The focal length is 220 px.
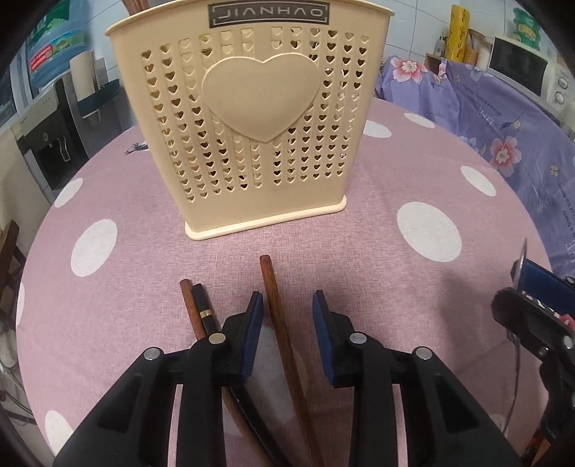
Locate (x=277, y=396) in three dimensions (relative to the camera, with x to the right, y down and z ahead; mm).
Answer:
(-6, 83, 96)

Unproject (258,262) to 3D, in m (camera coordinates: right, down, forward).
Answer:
(-0.020, 0.015, 0.148)

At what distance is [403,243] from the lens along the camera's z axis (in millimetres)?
159

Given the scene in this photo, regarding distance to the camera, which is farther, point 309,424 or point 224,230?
point 224,230

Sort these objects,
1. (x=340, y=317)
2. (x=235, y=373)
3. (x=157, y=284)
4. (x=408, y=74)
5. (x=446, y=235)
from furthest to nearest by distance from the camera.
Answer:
(x=408, y=74)
(x=446, y=235)
(x=157, y=284)
(x=340, y=317)
(x=235, y=373)

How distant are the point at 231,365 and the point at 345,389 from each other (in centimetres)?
7.0

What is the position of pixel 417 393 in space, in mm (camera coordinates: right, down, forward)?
(42, 50, 50)

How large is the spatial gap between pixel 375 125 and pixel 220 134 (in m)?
0.30

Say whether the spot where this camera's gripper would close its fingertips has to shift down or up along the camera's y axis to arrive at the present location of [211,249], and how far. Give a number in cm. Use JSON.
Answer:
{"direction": "up", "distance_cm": 2.9}

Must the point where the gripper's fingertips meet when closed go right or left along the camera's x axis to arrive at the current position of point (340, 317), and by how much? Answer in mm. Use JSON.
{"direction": "right", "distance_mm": 24}

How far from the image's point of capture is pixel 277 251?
0.15 m

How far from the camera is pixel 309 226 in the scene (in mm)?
168

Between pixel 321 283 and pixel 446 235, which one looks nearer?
pixel 321 283

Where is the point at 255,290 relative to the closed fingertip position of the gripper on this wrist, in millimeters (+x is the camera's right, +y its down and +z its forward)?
(-20, -4, 5)

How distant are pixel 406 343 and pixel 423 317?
0.076ft

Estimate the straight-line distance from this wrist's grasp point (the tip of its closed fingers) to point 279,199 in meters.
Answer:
0.07

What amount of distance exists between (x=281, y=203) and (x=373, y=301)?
0.09m

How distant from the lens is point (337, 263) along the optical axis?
14.8 centimetres

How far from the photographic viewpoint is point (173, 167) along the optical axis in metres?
0.11

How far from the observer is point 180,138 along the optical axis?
0.10 metres

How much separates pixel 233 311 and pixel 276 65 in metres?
0.14

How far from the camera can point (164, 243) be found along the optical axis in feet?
0.52

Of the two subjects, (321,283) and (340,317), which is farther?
(321,283)

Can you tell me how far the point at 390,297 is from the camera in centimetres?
13.2

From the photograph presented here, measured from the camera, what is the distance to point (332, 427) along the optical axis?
0.277ft

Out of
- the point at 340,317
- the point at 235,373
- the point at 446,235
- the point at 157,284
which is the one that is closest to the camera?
the point at 235,373

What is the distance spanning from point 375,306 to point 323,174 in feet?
0.31
